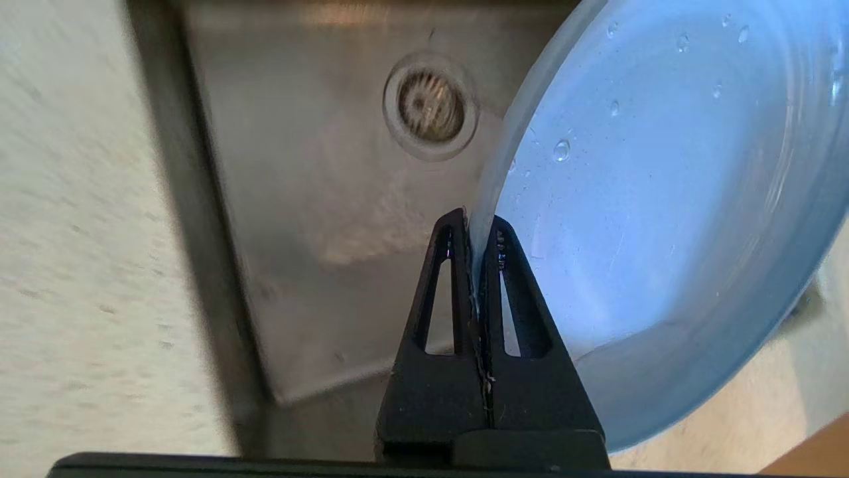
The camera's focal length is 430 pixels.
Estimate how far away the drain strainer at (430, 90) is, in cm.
49.8
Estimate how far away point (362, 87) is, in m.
0.463
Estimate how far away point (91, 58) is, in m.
0.185
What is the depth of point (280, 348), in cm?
42.4
